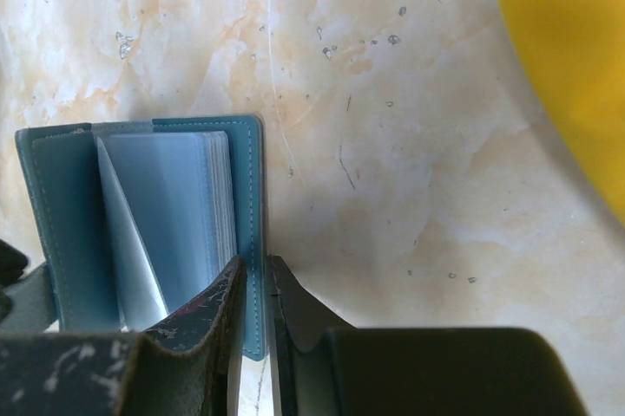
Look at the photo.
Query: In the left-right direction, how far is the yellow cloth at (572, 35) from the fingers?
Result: About 5.9 cm right, I think.
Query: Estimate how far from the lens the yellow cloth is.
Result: 6.7 cm from the camera.
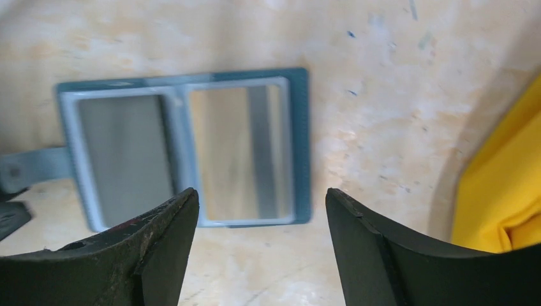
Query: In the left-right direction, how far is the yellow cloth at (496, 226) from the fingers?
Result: About 13.5 cm right, I think.
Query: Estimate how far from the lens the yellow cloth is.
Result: 15.8 cm from the camera.
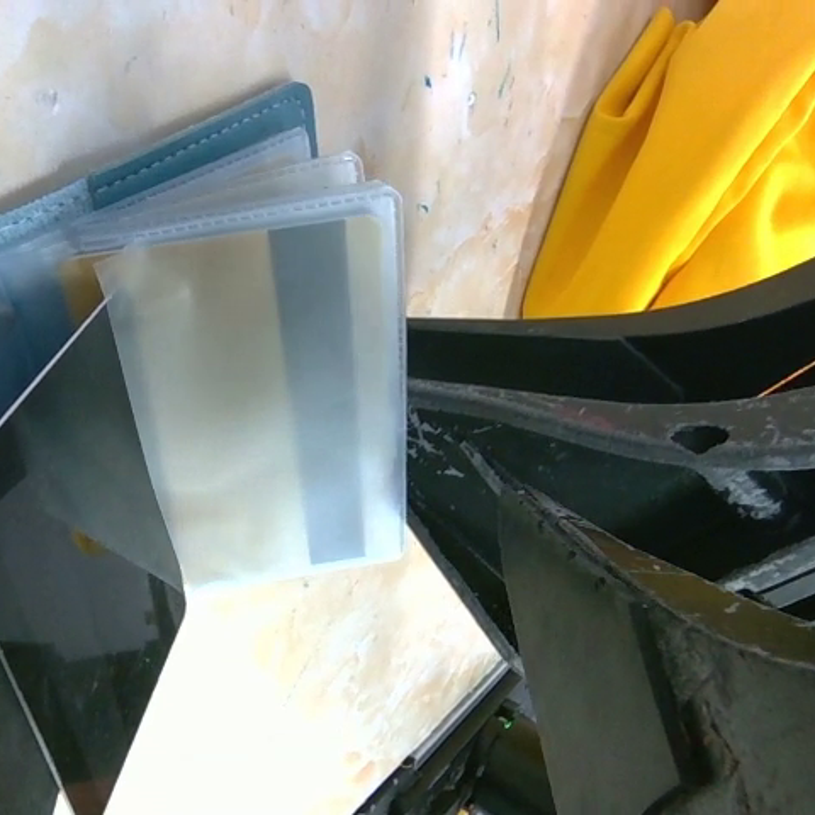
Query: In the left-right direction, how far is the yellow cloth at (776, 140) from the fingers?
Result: About 16.5 cm right, I think.
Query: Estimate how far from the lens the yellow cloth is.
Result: 25.2 cm from the camera.
